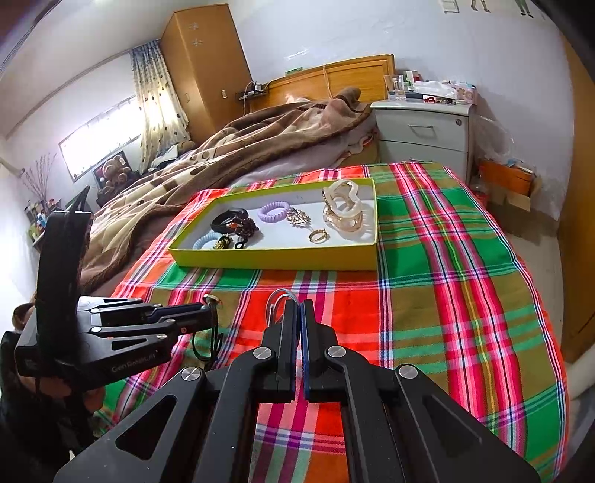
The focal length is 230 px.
What is the depth value of the point at (183, 217) (millimeters)? Reply in plain English. -> It's about 431 mm away.
The point at (389, 388) or the point at (260, 437), which one's closer? Reply in plain English. -> The point at (389, 388) is closest.
Between the point at (100, 227) and the point at (437, 382), what's closest to the camera? Reply in plain English. -> The point at (437, 382) sits closer.
Work out how far the point at (260, 437) is from the point at (386, 389). Measure in millimeters. Reply in plain English. -> Somewhere around 116 mm.
